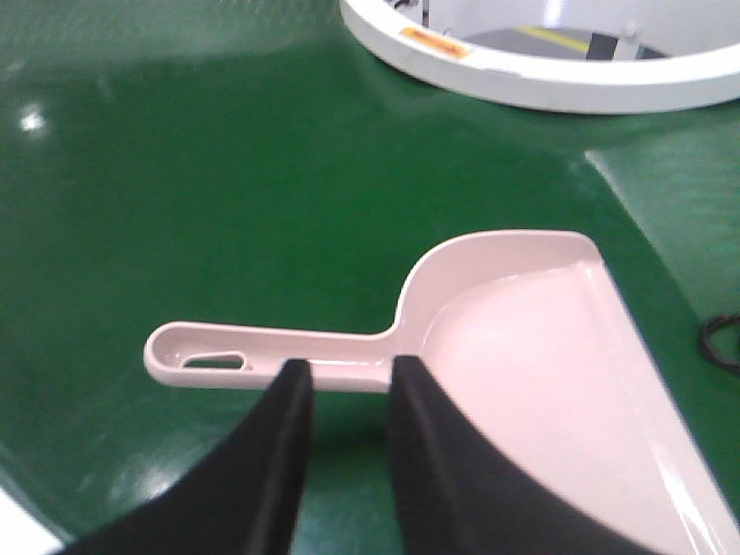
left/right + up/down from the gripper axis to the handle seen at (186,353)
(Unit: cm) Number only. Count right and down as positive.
-8, 8

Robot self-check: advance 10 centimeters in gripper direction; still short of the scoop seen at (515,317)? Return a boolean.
True

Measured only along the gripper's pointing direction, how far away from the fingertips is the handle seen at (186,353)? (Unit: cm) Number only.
14

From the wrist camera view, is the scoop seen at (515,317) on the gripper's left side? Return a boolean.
False

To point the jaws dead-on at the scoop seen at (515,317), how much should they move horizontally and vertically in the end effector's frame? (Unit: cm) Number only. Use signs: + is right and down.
11, 11

